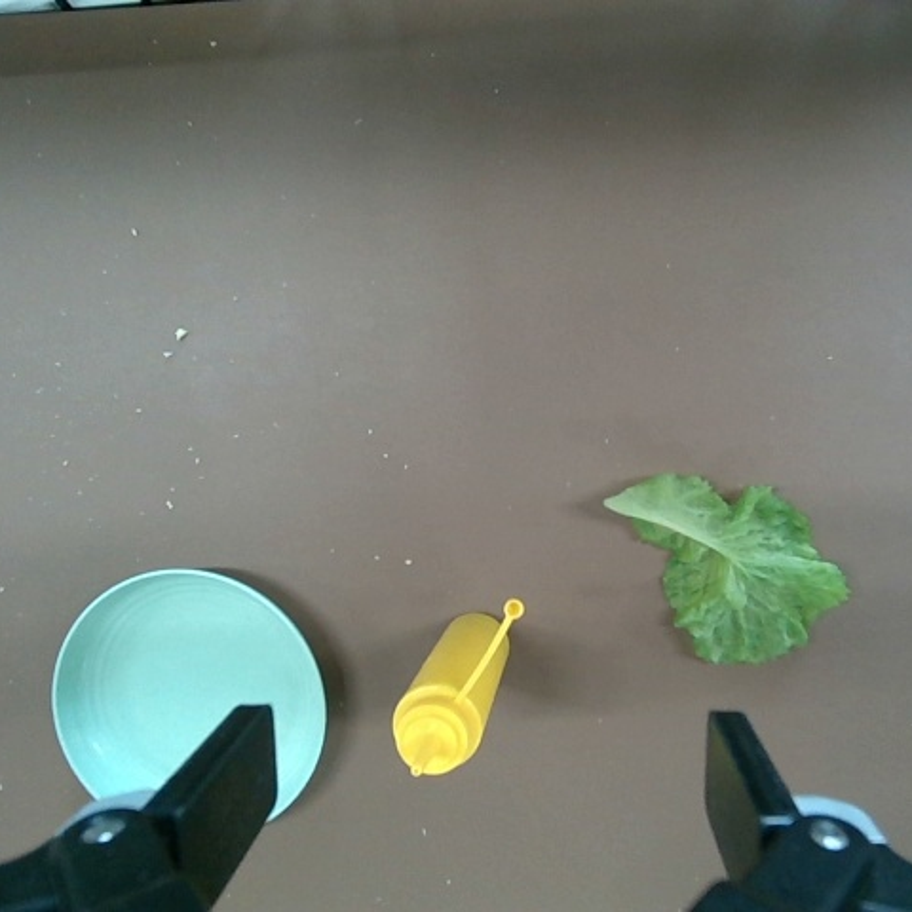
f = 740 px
How much approach distance remains between the fingertips and the yellow bottle seen at (x=441, y=713)? Round it.
~8 inches

Please say if the leaf seen at (x=751, y=584) is on the left or right of the tool.
right

Tell me how much farther the gripper must advance to line up with the leaf seen at (x=751, y=584). Round it.
~13 inches

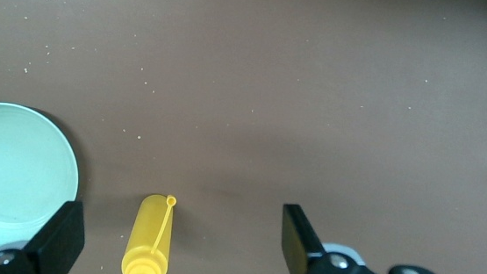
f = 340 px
How much approach distance remains between the fingertips and the plate seen at (x=2, y=169)? Round it.
~12 inches

Please say if the plate seen at (x=2, y=169) is on the left or right of the tool.
left

Tell me how much farther the gripper must advance to line up with the yellow bottle seen at (x=146, y=255). Round it.
~6 inches

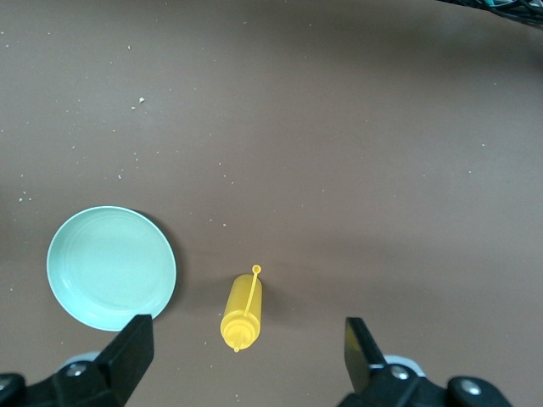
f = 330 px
How much approach distance remains between the fingertips and the plate seen at (x=110, y=258)? Round it.
~14 inches

Please say if the plate seen at (x=110, y=258) is on the left or right of the tool.
left

Tell me how much farther the gripper must advance to line up with the yellow bottle seen at (x=240, y=324). Round it.
~8 inches

